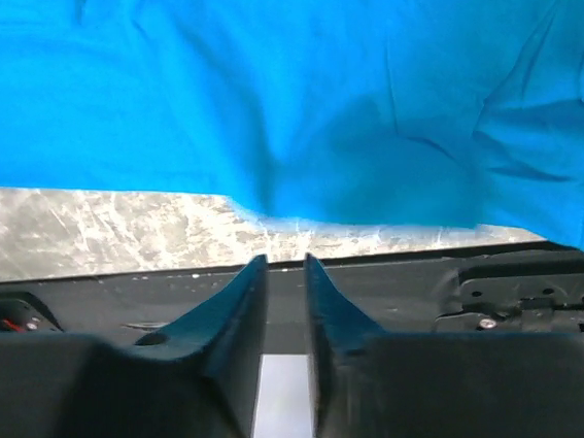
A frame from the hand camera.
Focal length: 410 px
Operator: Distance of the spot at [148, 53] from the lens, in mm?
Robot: About 199 mm
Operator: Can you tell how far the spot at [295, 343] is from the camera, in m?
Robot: About 0.359 m
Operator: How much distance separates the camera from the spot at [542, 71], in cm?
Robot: About 16.4 cm
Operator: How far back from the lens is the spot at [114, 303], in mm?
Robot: About 386 mm
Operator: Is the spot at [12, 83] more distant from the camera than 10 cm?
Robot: Yes
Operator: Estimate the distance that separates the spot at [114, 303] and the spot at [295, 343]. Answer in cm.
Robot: About 17.5 cm
